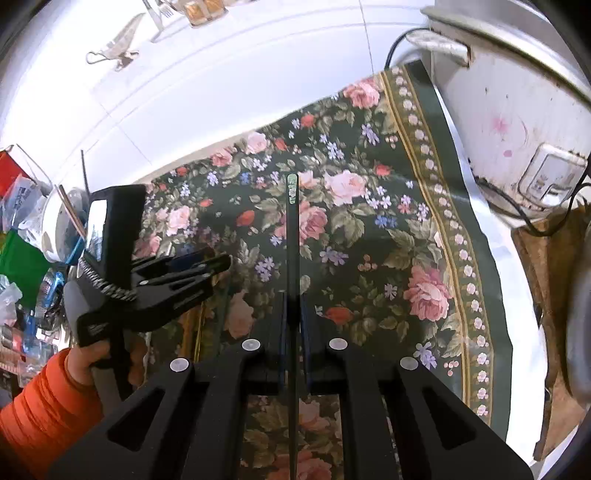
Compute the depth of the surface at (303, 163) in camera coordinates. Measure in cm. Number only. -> 31.8
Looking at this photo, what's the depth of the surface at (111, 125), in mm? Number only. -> 288
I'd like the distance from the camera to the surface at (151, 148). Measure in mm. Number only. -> 359
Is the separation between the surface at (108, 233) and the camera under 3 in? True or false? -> false
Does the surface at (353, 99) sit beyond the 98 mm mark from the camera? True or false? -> true
